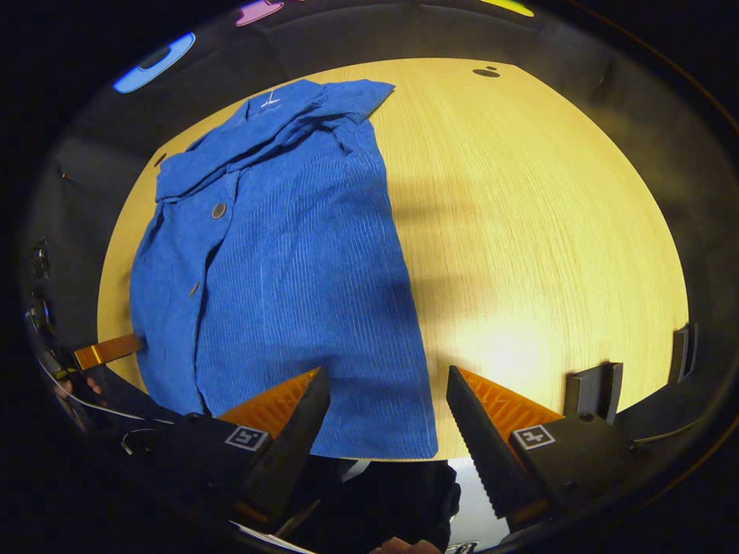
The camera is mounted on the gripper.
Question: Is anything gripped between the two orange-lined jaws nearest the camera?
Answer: No, nothing between them

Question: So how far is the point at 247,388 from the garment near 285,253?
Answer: 0.136 m

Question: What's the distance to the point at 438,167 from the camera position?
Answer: 0.215 m

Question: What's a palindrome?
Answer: It's a word or phrase that reads the same forwards and backwards, like "level".

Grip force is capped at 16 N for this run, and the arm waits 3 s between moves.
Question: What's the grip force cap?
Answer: 16 N

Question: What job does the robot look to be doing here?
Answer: Folding a shirt

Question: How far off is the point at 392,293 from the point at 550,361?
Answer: 0.141 m

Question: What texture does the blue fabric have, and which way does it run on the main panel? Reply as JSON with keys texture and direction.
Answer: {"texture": "ribbed, like corduroy", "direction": "lengthwise"}

